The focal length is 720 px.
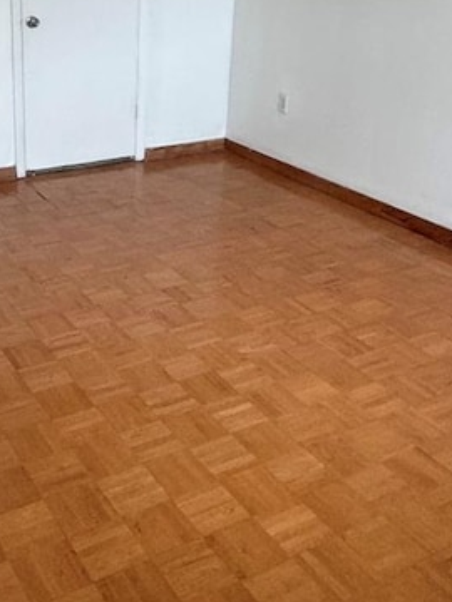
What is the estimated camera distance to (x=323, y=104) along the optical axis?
13.0 ft

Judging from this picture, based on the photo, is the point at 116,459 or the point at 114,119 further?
the point at 114,119

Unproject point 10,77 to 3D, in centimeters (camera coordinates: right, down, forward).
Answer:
(-117, -122, 369)

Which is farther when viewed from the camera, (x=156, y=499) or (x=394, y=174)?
(x=394, y=174)

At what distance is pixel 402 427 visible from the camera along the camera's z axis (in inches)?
89.8

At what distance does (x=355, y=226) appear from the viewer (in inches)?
146

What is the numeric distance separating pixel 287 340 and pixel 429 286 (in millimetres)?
817

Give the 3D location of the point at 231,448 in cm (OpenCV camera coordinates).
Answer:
(0, 39, 211)

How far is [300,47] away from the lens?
400 cm

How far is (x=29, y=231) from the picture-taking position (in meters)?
3.34

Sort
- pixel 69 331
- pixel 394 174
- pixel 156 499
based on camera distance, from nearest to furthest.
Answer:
pixel 156 499 < pixel 69 331 < pixel 394 174

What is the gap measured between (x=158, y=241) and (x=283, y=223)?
2.27 ft

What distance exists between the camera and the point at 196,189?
404 cm

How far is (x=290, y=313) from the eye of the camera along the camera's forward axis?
2.84 metres

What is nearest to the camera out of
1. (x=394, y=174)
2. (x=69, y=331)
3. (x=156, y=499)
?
(x=156, y=499)

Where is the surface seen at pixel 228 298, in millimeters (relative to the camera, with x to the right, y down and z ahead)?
(1, -23, 2905)

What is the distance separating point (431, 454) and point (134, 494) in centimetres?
83

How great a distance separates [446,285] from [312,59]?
4.99ft

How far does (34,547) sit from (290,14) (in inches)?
128

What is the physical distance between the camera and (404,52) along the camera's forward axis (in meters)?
3.46

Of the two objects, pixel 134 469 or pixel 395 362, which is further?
pixel 395 362

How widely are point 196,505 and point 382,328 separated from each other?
1.17 metres

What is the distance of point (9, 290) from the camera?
2807 mm
